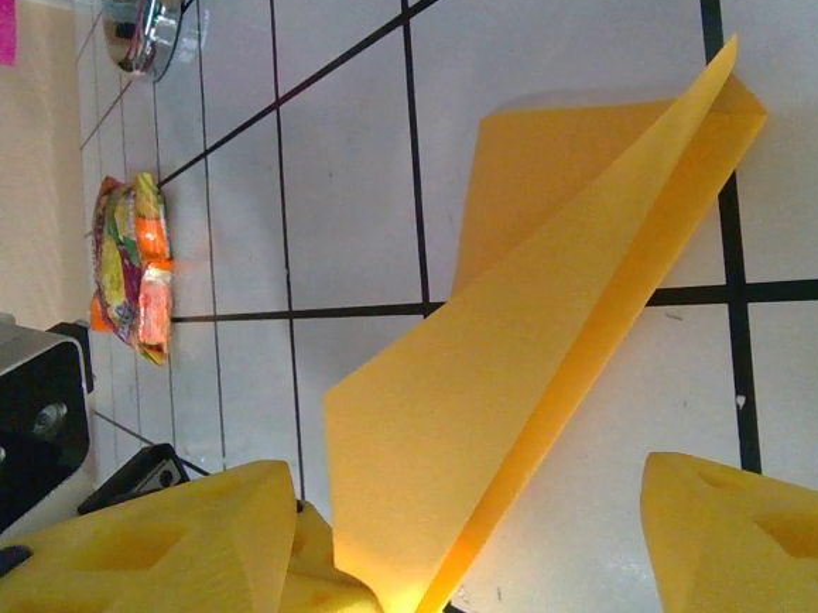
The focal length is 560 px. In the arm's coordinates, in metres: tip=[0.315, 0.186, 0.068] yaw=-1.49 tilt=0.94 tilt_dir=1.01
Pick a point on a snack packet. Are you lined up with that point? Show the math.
Snack packet: at (130, 242)
Going straight down, the gripper lands at: (641, 429)
Error right in the image ≈ -0.355 m
Error up in the image ≈ 0.076 m
Image right, in the arm's axes = (cos(yaw), sin(yaw)) = (cos(-1.49), sin(-1.49)) = (0.081, -0.997)
Image up, in the arm's axes = (-sin(yaw), cos(yaw)) = (0.997, 0.081)
Move = error right × image right + error up × image up = -0.355 × (0.081, -0.997) + 0.076 × (0.997, 0.081) = (0.047, 0.360) m
Goal = tip + move = (0.315, 0.186) + (0.047, 0.360) = (0.362, 0.546) m
Length of the move = √(0.047² + 0.360²) = 0.363 m
Lined up (within 0.02 m)? 0.363 ≥ 0.02, so no
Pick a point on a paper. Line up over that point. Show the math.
Paper: at (642, 161)
Going straight down, the gripper lands at: (641, 429)
Error right in the image ≈ 0.014 m
Error up in the image ≈ 0.057 m
Image right, in the arm's axes = (cos(yaw), sin(yaw)) = (cos(-1.49), sin(-1.49)) = (0.081, -0.997)
Image up, in the arm's axes = (-sin(yaw), cos(yaw)) = (0.997, 0.081)
Move = error right × image right + error up × image up = 0.014 × (0.081, -0.997) + 0.057 × (0.997, 0.081) = (0.058, -0.009) m
Goal = tip + move = (0.315, 0.186) + (0.058, -0.009) = (0.373, 0.177) m
Length of the move = √(0.058² + (-0.009)²) = 0.059 m
Lined up before moving (within 0.02 m)? 0.059 ≥ 0.02, so no
